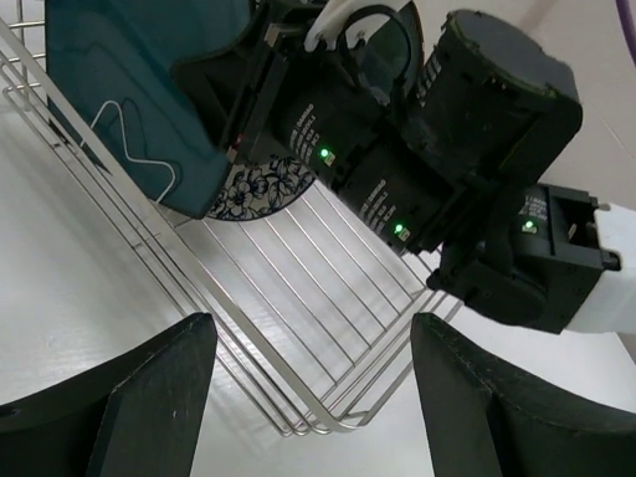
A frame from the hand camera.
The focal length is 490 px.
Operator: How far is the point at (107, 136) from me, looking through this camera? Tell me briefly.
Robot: Somewhere near 37.6 centimetres.
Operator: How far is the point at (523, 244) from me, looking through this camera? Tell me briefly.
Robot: Somewhere near 23.9 centimetres.
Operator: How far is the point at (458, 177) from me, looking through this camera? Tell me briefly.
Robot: Somewhere near 23.0 centimetres.
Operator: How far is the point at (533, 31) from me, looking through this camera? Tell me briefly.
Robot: Somewhere near 90.1 centimetres.
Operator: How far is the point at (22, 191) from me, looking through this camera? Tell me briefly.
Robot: Somewhere near 39.4 centimetres.
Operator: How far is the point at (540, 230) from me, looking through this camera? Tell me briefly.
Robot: Somewhere near 24.6 centimetres.
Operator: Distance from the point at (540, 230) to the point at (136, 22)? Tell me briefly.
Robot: Just about 27.6 centimetres.
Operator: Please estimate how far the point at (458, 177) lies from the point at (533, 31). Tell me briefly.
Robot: About 82.7 centimetres.
